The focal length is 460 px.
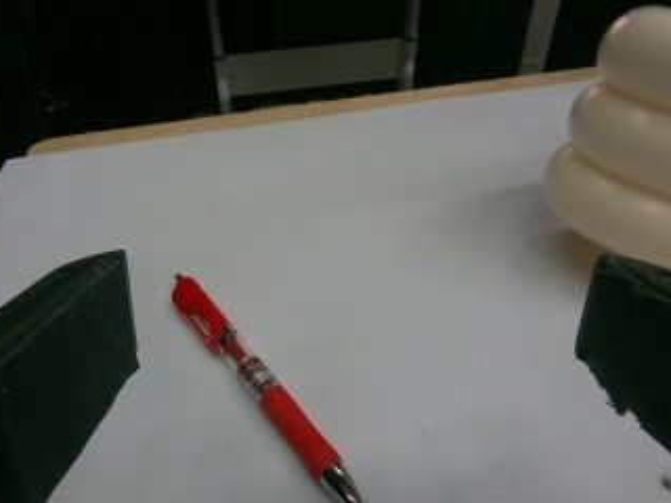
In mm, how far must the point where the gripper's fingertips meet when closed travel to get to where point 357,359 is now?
101

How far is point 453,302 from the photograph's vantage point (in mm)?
236

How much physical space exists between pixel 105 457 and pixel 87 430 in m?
0.110

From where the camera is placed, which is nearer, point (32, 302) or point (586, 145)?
point (32, 302)

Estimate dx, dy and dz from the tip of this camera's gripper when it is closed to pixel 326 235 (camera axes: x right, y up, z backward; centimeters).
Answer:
(-1.1, 1.6, -17.0)

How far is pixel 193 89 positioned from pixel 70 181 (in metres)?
1.513

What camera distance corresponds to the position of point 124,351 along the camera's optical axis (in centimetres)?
8.5

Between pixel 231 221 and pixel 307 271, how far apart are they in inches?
2.88

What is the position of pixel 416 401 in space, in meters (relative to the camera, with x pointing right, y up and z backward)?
(0.033, -0.061, -0.187)

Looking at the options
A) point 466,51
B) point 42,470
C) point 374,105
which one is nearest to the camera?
point 42,470

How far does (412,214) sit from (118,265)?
0.241 metres

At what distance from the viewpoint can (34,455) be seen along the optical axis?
0.062 m

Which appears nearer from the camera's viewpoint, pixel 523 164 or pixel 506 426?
pixel 506 426

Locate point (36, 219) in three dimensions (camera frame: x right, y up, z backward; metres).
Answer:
(-0.203, 0.022, -0.296)

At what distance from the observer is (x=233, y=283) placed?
0.245 m

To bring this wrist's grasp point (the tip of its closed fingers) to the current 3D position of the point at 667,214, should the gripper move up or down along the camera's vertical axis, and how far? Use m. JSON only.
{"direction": "up", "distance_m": 0.022}

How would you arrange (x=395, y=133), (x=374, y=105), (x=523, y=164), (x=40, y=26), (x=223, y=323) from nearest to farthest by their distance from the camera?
(x=223, y=323) < (x=523, y=164) < (x=395, y=133) < (x=374, y=105) < (x=40, y=26)

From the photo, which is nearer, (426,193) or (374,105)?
(426,193)

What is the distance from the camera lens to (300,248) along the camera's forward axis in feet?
0.892

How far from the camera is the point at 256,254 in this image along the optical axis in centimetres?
26.6

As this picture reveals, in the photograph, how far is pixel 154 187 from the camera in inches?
13.06

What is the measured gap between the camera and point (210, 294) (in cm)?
23.7

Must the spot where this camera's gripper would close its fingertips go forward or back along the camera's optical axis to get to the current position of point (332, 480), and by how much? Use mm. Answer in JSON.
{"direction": "forward", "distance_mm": 39}

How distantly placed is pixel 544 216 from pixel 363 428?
20.1cm

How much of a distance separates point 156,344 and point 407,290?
0.129m

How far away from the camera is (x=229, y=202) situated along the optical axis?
0.316 m

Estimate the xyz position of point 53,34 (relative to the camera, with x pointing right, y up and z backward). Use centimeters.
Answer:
(-99.6, 76.8, -153.7)
